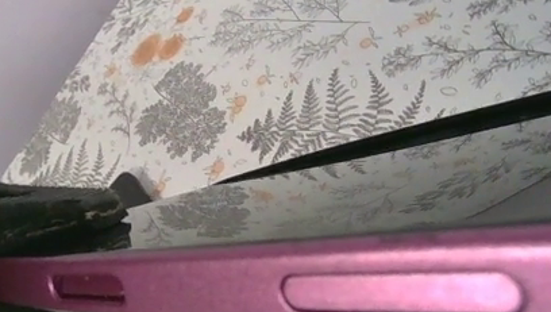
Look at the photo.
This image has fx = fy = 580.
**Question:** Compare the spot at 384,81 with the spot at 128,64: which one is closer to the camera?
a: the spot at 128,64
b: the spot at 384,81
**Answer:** b: the spot at 384,81

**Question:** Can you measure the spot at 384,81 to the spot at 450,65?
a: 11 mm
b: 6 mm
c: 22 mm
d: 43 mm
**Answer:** d: 43 mm

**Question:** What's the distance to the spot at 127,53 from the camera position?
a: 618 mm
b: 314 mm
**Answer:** a: 618 mm

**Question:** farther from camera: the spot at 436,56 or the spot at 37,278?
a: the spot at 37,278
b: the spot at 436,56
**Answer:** b: the spot at 436,56

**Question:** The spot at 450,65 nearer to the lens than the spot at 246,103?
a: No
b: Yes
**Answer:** b: Yes

